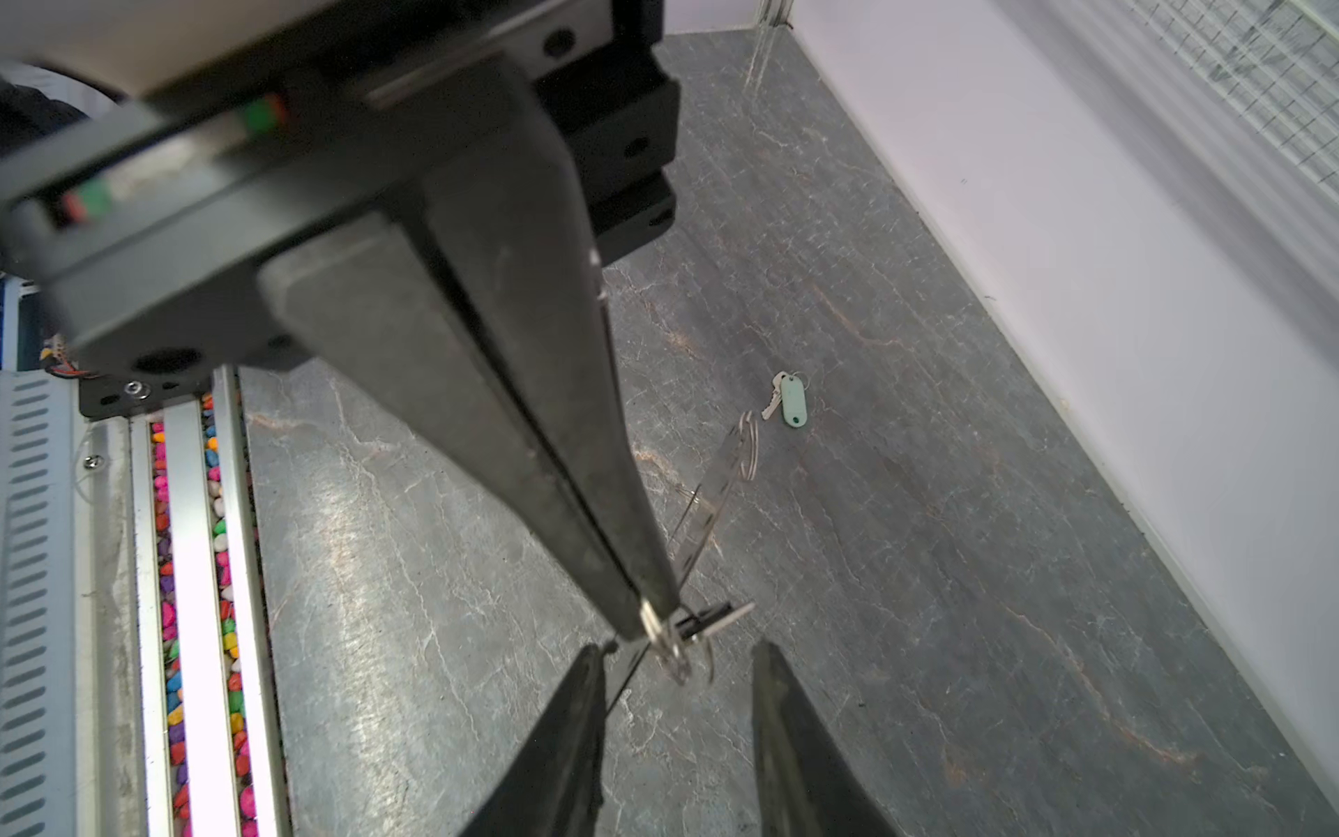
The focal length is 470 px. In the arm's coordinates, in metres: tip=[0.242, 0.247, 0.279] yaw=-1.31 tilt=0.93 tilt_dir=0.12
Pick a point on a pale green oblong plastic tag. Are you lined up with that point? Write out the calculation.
Pale green oblong plastic tag: at (792, 390)
Where the gripper would land if it went straight down: (602, 659)
Error right in the image ≈ 0.162 m
Error up in the image ≈ 0.212 m
Image right, in the arm's axes = (cos(yaw), sin(yaw)) = (cos(-1.31), sin(-1.31)) = (0.258, -0.966)
Image up, in the arm's axes = (-sin(yaw), cos(yaw)) = (0.966, 0.258)
Move = error right × image right + error up × image up = 0.162 × (0.258, -0.966) + 0.212 × (0.966, 0.258) = (0.247, -0.102) m
New position = tip + move = (0.242, 0.247) + (0.247, -0.102) = (0.489, 0.145) m
Distance to move = √(0.247² + (-0.102)²) = 0.267 m
Lined up (within 0.02 m)? 0.267 ≥ 0.02, so no
